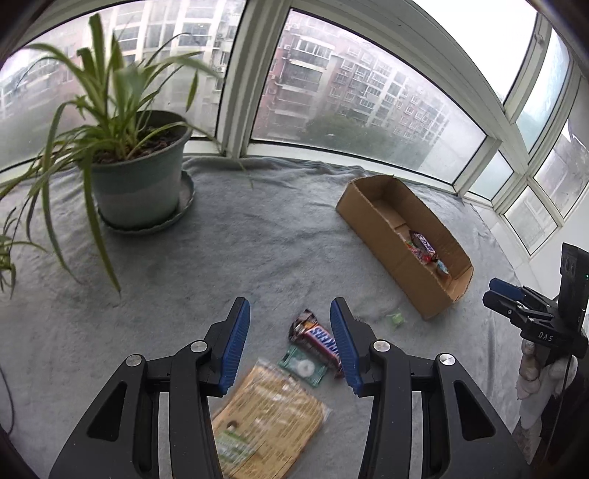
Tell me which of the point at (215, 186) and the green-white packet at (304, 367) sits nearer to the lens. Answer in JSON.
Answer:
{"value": "green-white packet at (304, 367)"}
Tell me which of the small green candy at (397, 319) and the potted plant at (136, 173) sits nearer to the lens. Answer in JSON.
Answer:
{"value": "potted plant"}
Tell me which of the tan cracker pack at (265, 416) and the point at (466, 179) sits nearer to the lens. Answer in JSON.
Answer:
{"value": "tan cracker pack at (265, 416)"}
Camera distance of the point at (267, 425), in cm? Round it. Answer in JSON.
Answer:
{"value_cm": 13}
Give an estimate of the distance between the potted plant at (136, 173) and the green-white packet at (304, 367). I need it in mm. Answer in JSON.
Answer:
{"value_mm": 253}
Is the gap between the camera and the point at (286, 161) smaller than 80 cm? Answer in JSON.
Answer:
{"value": true}
